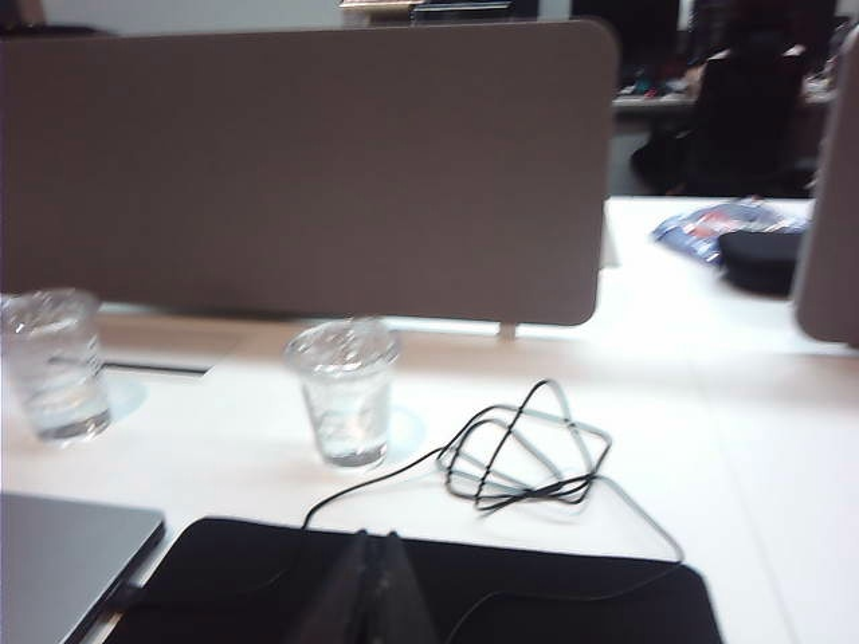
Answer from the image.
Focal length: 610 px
jaw tips to the cup @ 345,389 forward along the gripper's axis: 30.3 cm
lateral move to align with the cup @ 345,389: Left 6.7 cm
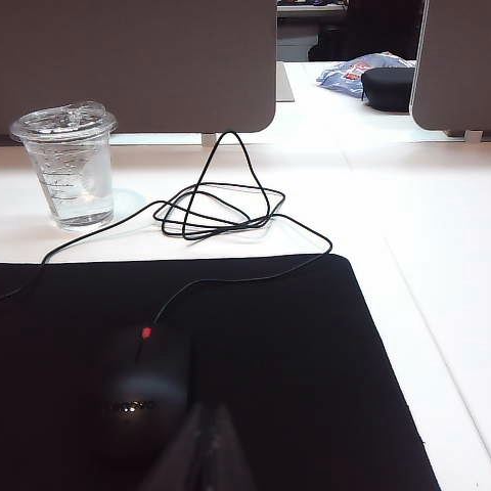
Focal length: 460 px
jaw tips to the lid @ 64,120 forward along the gripper's axis: 38.0 cm
lateral move to align with the lid @ 64,120: Left 18.2 cm
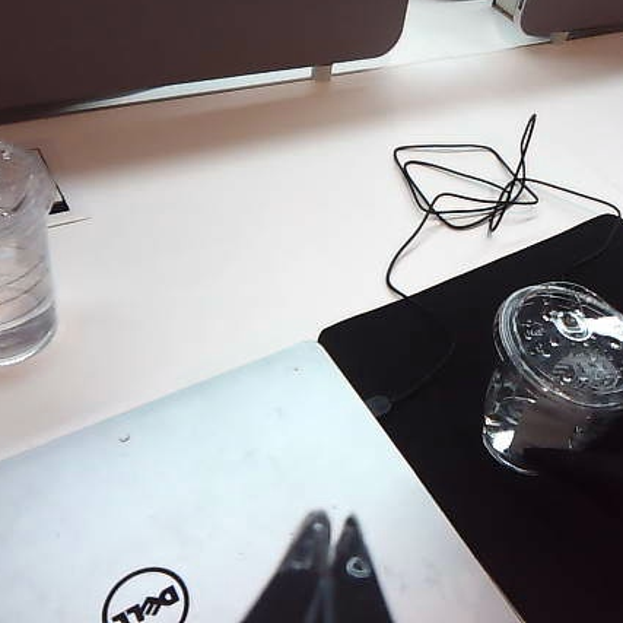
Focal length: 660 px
jaw tips to the domed lid @ 577,346 forward along the gripper's axis: 25.5 cm
lateral move to align with the domed lid @ 577,346: Right 11.1 cm
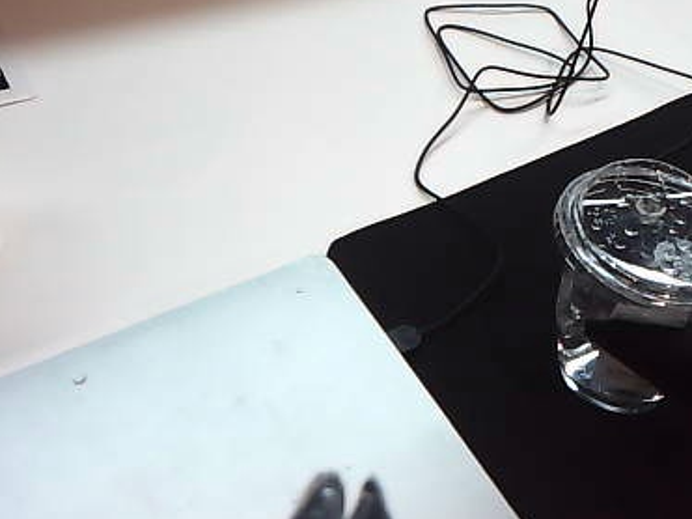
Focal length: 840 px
jaw tips to the cup @ 663,245 forward along the gripper's axis: 25.7 cm
lateral move to align with the laptop @ 101,450: Left 13.7 cm
